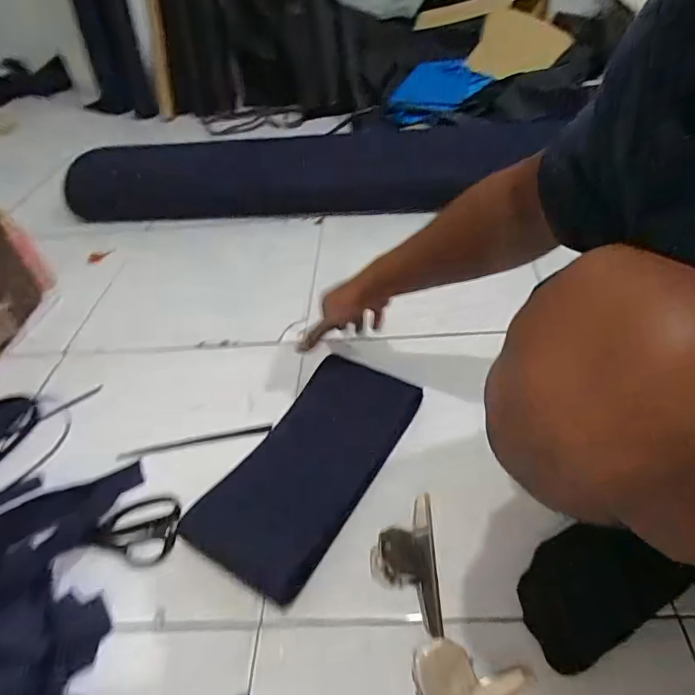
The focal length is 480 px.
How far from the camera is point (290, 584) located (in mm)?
512

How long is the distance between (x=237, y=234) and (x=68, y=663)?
0.836 meters

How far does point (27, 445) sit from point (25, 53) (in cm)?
210.9

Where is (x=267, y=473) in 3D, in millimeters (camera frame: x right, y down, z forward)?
(-94, 148, 584)

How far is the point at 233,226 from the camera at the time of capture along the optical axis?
3.595 feet

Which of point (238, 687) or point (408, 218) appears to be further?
point (408, 218)

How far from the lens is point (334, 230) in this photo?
106.0 centimetres

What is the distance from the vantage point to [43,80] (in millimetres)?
2071

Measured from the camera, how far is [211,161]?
4.257 feet

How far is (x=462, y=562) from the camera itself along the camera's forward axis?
0.510 meters

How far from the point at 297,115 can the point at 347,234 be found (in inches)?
26.27

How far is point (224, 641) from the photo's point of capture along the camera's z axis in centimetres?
48.5

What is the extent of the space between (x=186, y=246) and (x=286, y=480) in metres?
0.732

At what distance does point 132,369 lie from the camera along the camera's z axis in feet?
2.517

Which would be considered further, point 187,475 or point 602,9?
point 602,9

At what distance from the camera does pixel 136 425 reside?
0.741 m

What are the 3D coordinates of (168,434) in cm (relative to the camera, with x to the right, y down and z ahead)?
(-26.7, 13.0, 74.6)

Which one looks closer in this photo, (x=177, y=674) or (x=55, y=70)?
(x=177, y=674)

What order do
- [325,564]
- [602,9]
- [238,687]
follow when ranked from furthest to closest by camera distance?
1. [602,9]
2. [325,564]
3. [238,687]

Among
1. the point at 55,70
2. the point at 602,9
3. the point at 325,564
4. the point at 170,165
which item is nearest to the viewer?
the point at 325,564

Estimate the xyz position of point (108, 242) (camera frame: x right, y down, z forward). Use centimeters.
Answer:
(-54.9, -24.4, 114.0)

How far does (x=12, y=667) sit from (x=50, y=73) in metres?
2.368

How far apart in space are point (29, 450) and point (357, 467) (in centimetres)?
45.5
